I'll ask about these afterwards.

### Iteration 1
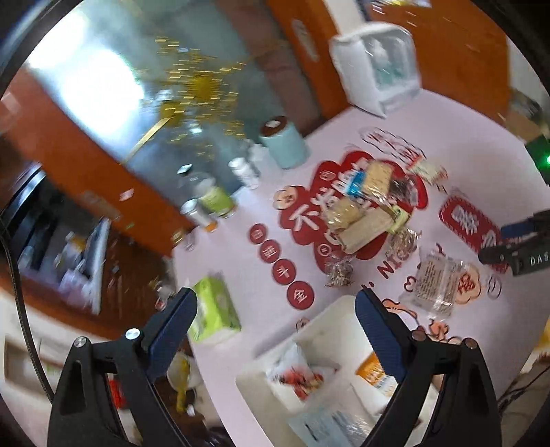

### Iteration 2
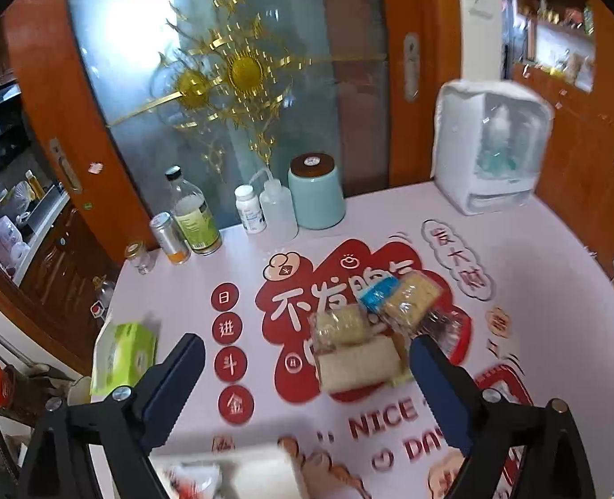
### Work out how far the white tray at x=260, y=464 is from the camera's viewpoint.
26.6 cm

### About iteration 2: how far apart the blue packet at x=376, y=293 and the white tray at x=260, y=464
30.4 cm

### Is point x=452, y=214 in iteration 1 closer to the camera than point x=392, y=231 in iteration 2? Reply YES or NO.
YES

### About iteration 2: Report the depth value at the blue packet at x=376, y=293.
41.8 cm

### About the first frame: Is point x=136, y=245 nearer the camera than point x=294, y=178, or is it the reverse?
point x=294, y=178

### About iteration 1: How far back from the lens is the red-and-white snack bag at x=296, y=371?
27.9 cm

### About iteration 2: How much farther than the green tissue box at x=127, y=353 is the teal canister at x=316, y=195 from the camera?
17.7 cm

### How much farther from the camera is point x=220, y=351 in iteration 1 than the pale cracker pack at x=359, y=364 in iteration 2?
8.2 cm

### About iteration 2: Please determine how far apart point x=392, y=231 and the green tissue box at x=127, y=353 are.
53.2 cm

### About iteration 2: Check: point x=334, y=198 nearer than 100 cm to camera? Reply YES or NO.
YES

